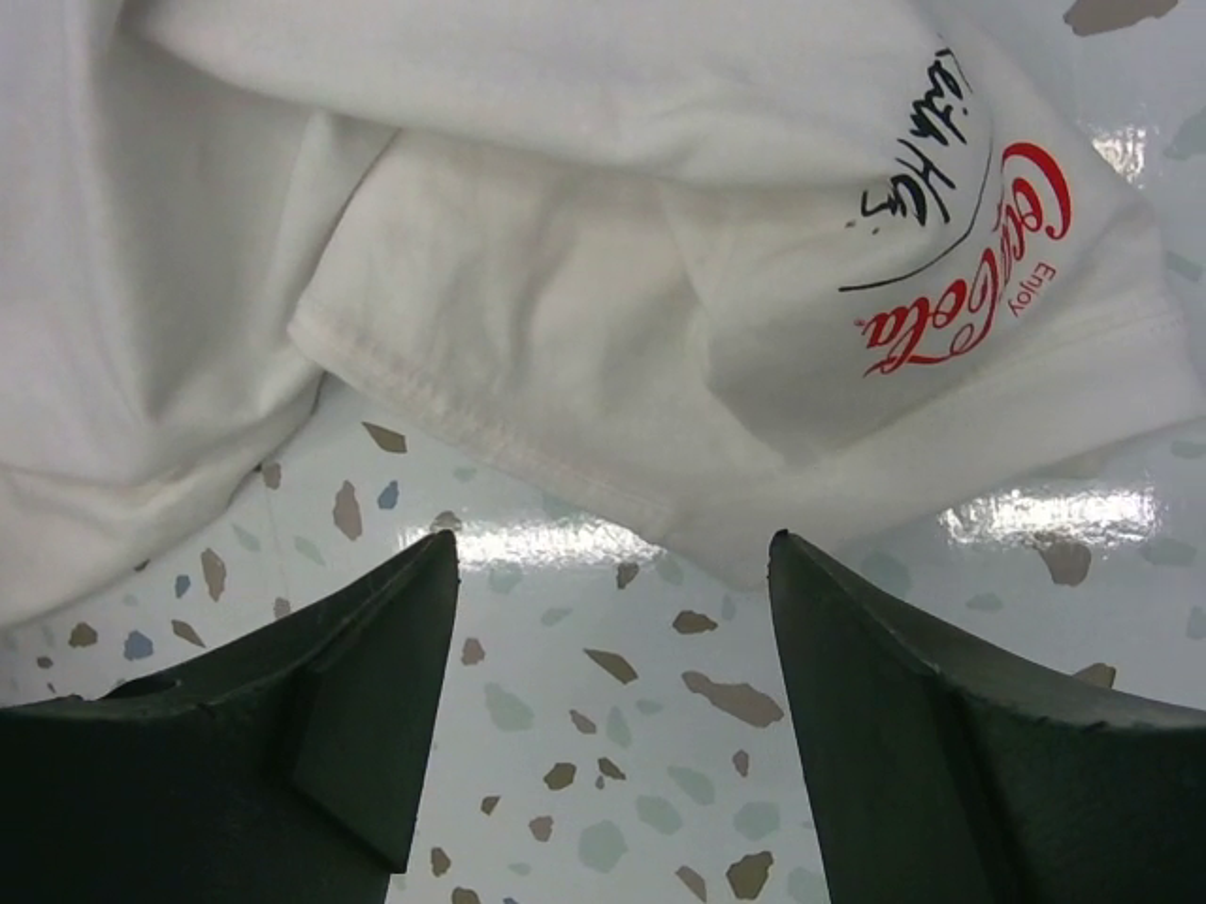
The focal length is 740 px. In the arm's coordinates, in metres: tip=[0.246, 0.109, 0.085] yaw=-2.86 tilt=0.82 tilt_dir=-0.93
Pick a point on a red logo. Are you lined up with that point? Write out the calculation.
Red logo: pixel (928, 330)
Going straight down, the gripper lands at: (699, 496)
Gap right in the image: about 0.058 m
Gap up in the image: about 0.045 m
Image right, in the arm's axes = (cos(yaw), sin(yaw)) = (cos(-2.86), sin(-2.86)) = (-0.961, -0.278)
Image up, in the arm's axes = (-sin(yaw), cos(yaw)) = (0.278, -0.961)
Move = gap right * image right + gap up * image up = 0.058 * (-0.961, -0.278) + 0.045 * (0.278, -0.961) = (-0.043, -0.059) m
Target = tip + move = (0.246, 0.109) + (-0.043, -0.059) = (0.203, 0.050) m
Length of the move = sqrt((-0.043)^2 + (-0.059)^2) = 0.073 m
Lined up (within 0.02 m)? 0.073 >= 0.02, so no
